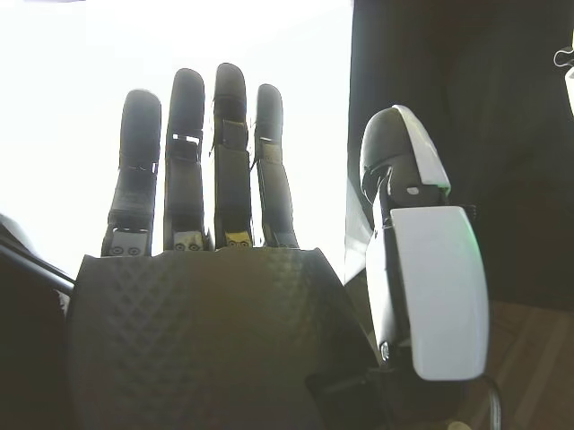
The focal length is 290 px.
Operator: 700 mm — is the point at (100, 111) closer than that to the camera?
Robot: yes
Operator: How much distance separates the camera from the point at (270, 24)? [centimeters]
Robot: 40.2 cm.
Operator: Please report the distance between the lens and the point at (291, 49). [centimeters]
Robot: I'd estimate 43.3 cm.
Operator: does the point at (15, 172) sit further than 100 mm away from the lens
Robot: yes
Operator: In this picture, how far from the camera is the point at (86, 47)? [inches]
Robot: Approximately 11.7 in.
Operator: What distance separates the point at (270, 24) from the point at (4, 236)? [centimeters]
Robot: My estimate is 45.3 cm.
